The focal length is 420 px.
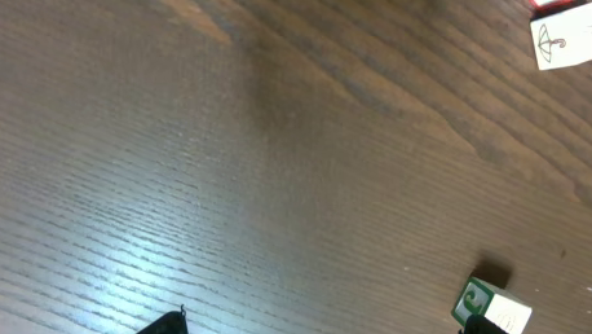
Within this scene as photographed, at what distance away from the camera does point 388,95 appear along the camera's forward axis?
24.8 cm

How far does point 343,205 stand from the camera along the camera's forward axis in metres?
0.251

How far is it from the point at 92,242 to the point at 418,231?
0.622ft

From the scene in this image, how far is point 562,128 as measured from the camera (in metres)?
0.267

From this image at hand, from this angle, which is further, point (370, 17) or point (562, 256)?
point (562, 256)

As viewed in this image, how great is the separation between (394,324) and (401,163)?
104mm

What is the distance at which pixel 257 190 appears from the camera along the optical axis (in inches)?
9.57

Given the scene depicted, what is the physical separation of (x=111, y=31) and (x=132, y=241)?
11.1 cm

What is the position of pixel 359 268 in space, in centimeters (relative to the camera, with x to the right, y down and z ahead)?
(4.0, 6.3, 25.7)

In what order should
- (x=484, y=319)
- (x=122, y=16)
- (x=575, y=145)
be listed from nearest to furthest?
(x=484, y=319)
(x=122, y=16)
(x=575, y=145)

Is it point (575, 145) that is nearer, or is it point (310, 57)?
point (310, 57)

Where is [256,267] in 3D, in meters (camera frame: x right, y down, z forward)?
(-0.023, 0.059, 0.247)

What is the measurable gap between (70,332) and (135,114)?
0.414 ft

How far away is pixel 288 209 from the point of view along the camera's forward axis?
246 mm

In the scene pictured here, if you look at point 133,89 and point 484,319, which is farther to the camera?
point 133,89

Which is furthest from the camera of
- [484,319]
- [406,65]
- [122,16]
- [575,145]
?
[575,145]

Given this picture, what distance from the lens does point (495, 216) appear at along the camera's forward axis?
0.266m

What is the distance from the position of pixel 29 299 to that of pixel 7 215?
47mm

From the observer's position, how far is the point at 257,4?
23.3 centimetres

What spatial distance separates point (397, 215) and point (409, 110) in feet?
0.211

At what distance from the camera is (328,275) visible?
254 millimetres

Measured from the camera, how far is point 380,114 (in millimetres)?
249

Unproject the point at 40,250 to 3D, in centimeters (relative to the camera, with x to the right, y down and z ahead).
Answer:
(-13.6, 4.5, 23.0)
